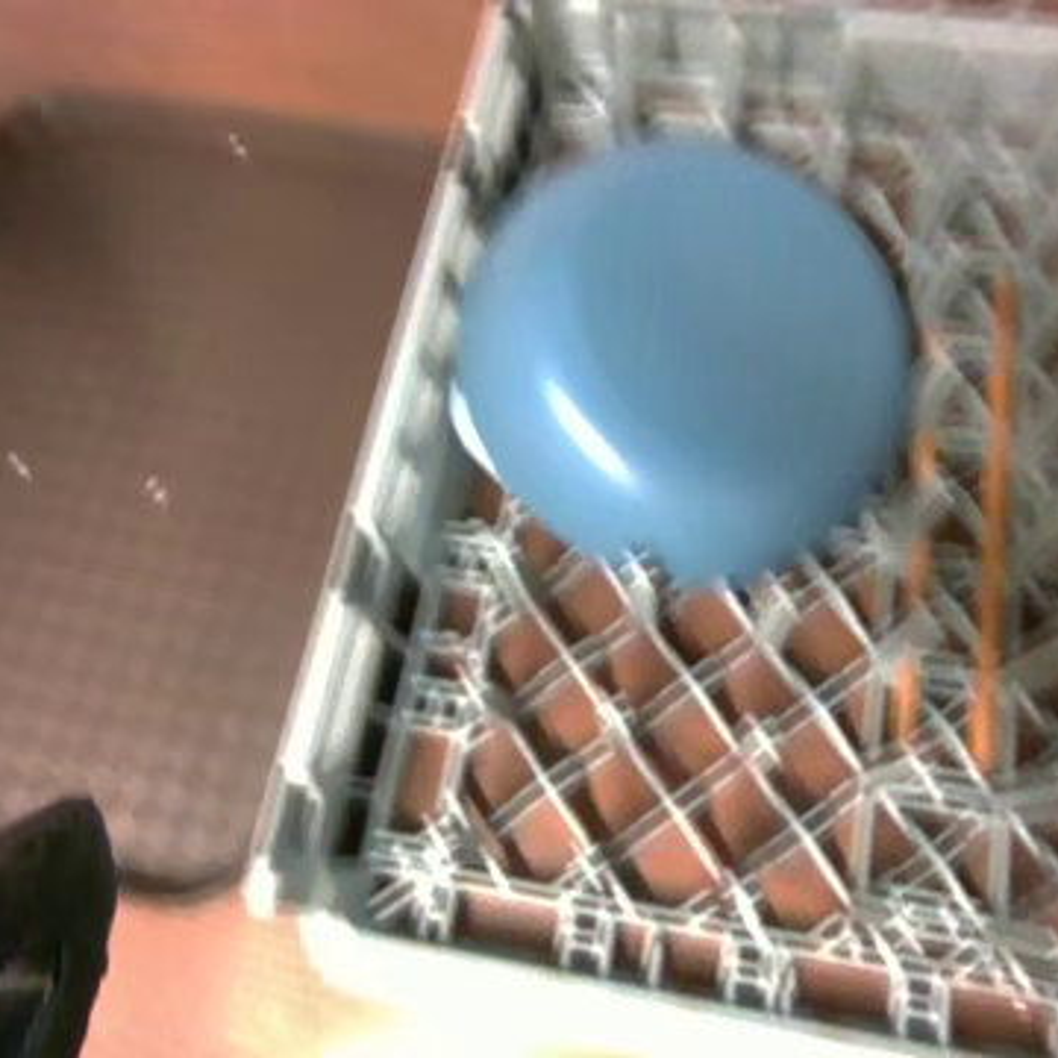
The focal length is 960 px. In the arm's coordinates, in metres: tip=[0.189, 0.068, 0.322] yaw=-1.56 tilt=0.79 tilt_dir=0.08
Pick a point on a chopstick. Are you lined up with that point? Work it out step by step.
Chopstick: at (988, 709)
Going straight down, the gripper lands at: (651, 879)
Offset right in the picture ~ 0.144 m
Offset up in the picture ~ 0.068 m
Picture right, in the arm's axes = (cos(yaw), sin(yaw)) = (cos(-1.56), sin(-1.56)) = (0.011, -1.000)
Picture up, in the arm's axes = (-sin(yaw), cos(yaw)) = (1.000, 0.011)
Move = offset right * picture right + offset up * picture up = 0.144 * (0.011, -1.000) + 0.068 * (1.000, 0.011) = (0.070, -0.143) m
New position = tip + move = (0.189, 0.068) + (0.070, -0.143) = (0.259, -0.075) m
Length of the move = sqrt(0.070**2 + (-0.143)**2) = 0.159 m
Lined up (within 0.02 m)? 0.159 >= 0.02, so no
